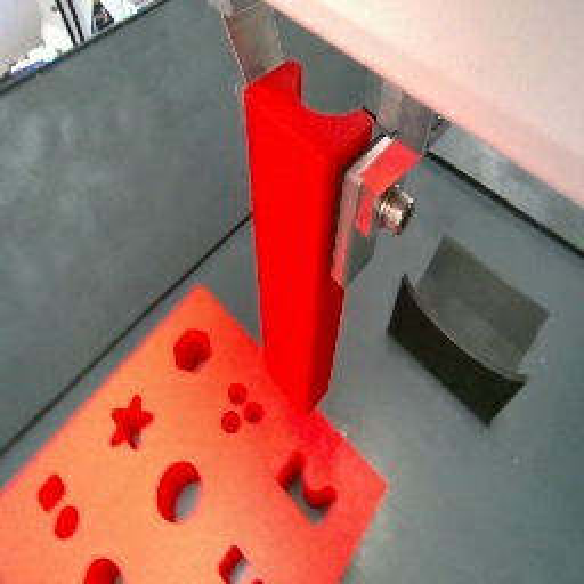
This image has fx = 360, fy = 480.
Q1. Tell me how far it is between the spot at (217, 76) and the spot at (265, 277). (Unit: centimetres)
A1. 33.9

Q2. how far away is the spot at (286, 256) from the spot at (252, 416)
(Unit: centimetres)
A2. 19.3

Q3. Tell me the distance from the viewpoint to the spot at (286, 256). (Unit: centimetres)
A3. 15.8

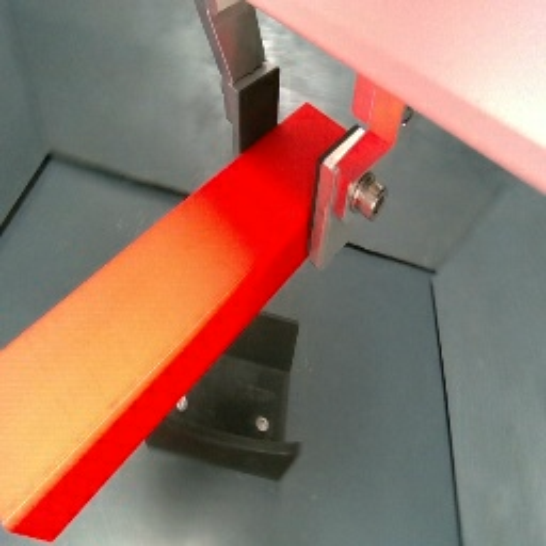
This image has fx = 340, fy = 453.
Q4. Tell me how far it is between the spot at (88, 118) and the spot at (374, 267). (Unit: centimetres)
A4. 38.0

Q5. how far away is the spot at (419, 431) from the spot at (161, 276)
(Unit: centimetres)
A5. 31.4

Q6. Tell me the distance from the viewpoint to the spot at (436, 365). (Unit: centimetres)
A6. 37.7

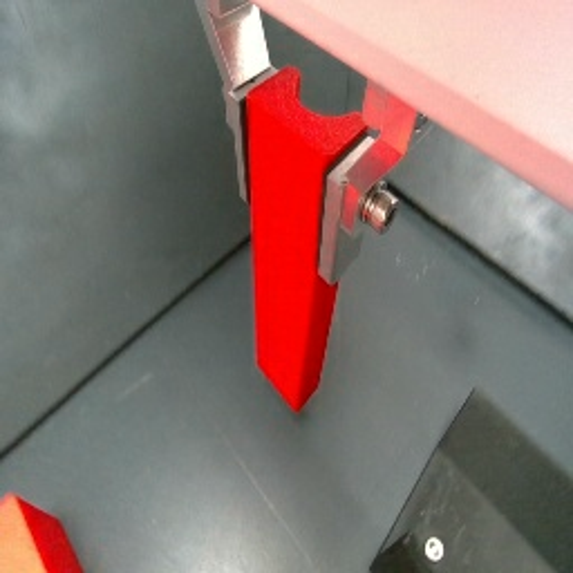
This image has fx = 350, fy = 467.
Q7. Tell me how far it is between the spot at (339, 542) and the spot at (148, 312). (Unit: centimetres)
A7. 19.2

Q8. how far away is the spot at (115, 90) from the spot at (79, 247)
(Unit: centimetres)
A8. 9.5

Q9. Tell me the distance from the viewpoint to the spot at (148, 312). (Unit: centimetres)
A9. 28.6

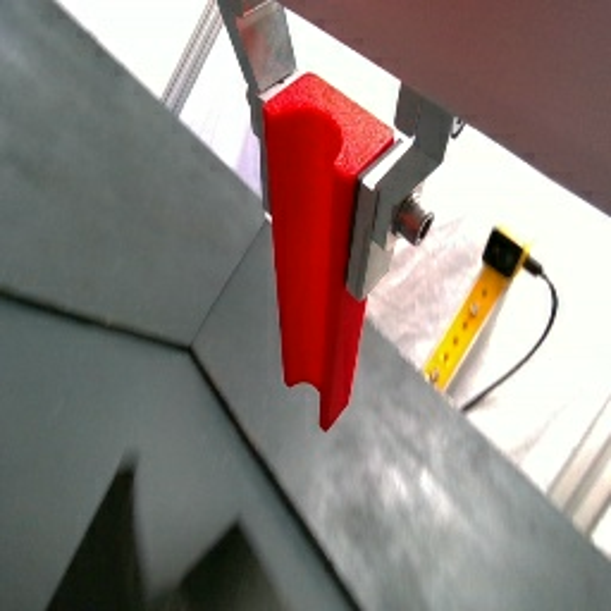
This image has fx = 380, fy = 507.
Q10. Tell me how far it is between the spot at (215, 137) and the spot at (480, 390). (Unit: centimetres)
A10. 64.3

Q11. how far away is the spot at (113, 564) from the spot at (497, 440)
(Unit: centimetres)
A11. 47.5

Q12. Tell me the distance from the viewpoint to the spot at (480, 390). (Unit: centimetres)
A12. 50.0

